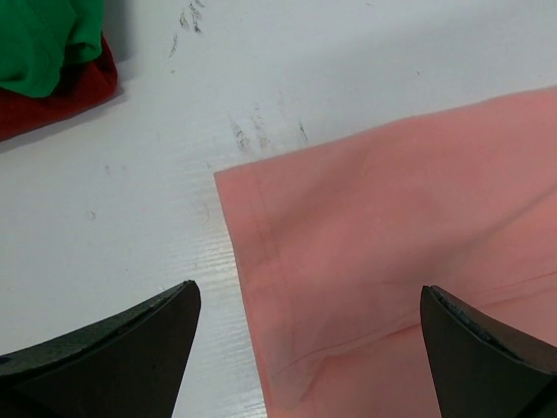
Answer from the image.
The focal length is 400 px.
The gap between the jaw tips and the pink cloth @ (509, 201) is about 0.153 m.
